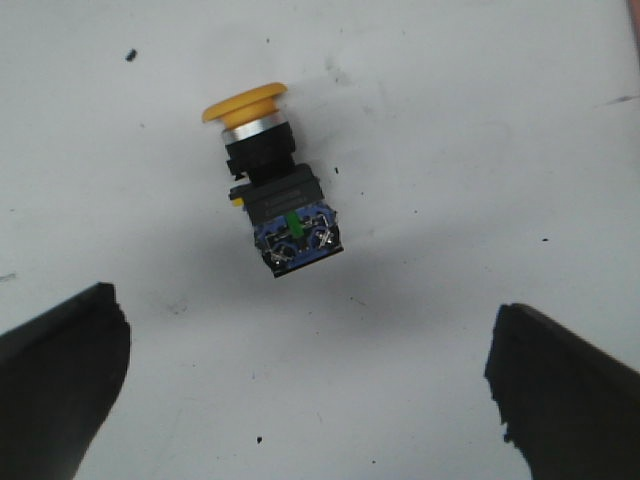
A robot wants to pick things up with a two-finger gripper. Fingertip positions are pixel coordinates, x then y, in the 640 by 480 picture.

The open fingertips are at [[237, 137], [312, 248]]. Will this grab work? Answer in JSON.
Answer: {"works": false, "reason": "too_narrow"}

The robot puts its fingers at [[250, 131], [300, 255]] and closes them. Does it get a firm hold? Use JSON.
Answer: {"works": false, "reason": "too_narrow"}

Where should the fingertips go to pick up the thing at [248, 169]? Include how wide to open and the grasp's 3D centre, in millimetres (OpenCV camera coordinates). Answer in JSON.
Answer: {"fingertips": [[208, 207], [331, 158]], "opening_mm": 59, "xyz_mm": [-22, -16, 217]}

